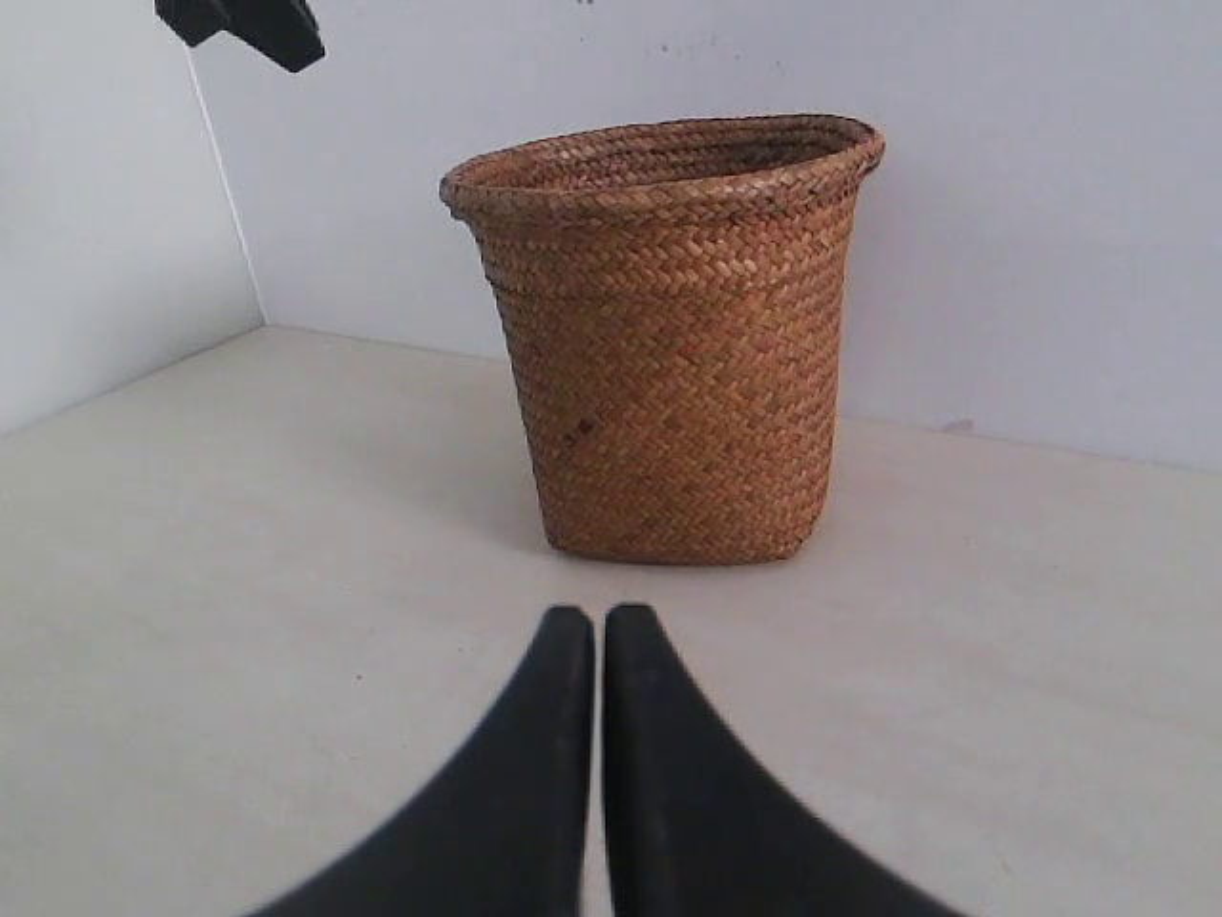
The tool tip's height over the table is 25.7 cm.
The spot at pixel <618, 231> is 22.3 cm above the table.
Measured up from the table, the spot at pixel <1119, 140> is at 21.2 cm.
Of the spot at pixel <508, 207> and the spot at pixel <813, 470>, the spot at pixel <813, 470> is lower.
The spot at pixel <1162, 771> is 0.0 cm above the table.
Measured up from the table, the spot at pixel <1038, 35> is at 27.4 cm.
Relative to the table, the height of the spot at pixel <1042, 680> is 0.0 cm.
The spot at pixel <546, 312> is 17.6 cm above the table.
